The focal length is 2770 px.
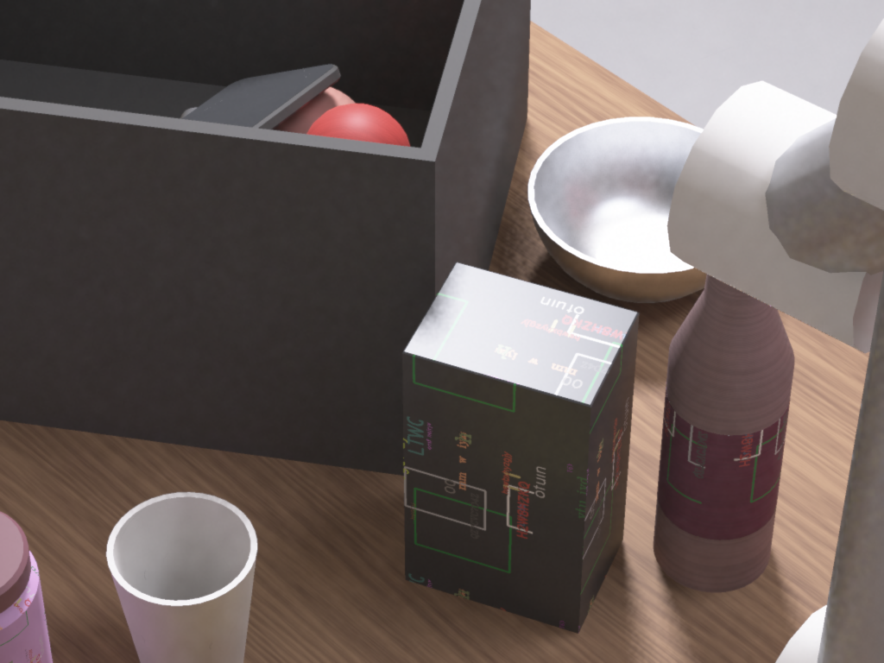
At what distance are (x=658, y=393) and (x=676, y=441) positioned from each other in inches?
6.30

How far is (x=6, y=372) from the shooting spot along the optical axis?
1.451 metres

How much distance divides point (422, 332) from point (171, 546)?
16.7cm

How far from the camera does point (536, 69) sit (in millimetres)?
1692

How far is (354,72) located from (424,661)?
1.411ft

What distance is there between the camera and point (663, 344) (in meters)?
1.520

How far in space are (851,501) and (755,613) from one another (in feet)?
1.299

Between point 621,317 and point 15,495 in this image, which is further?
point 15,495

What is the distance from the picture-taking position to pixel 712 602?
138.9 centimetres

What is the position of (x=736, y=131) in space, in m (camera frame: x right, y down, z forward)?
(0.108, -0.073, 1.014)

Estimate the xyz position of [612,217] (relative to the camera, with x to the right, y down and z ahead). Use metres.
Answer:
(0.098, -0.065, 1.586)

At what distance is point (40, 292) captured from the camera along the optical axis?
4.608 feet

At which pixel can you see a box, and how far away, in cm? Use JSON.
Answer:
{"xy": [517, 445], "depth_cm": 129.7}

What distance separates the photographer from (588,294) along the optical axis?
1.549m

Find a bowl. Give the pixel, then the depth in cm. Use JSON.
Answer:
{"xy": [615, 207], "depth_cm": 158.8}

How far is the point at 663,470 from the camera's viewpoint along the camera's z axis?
1362 millimetres

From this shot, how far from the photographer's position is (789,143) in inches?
39.61

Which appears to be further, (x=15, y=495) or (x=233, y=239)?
(x=15, y=495)

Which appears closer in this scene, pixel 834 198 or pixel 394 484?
pixel 834 198
